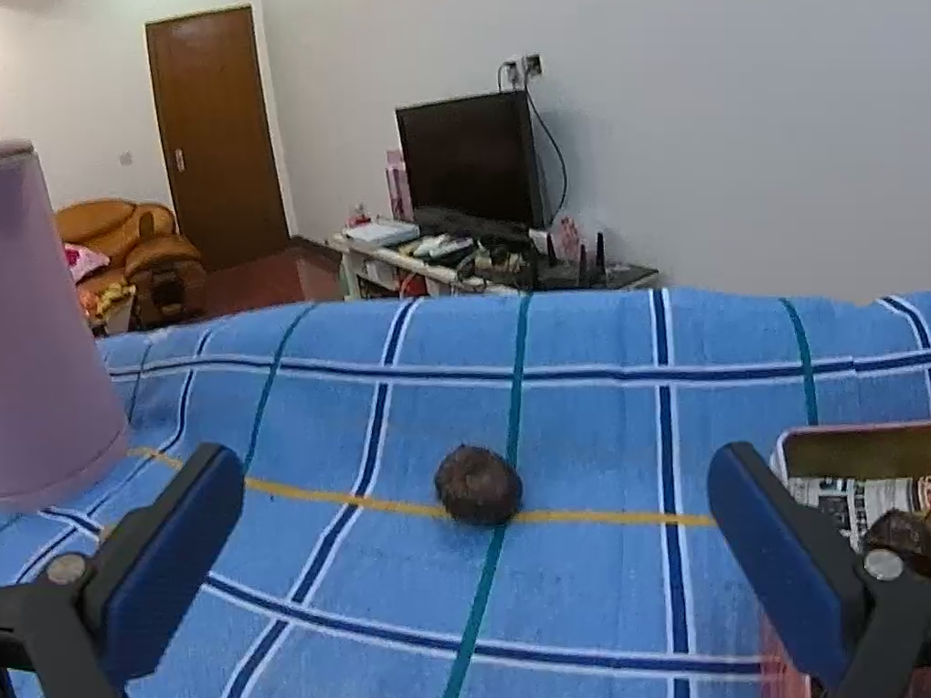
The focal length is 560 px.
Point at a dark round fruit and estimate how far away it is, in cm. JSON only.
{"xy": [479, 483], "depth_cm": 24.4}
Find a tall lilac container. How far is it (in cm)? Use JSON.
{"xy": [2, 331], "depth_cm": 24.8}
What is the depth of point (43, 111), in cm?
312.8
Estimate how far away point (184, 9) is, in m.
3.606
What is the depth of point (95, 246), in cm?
304.3
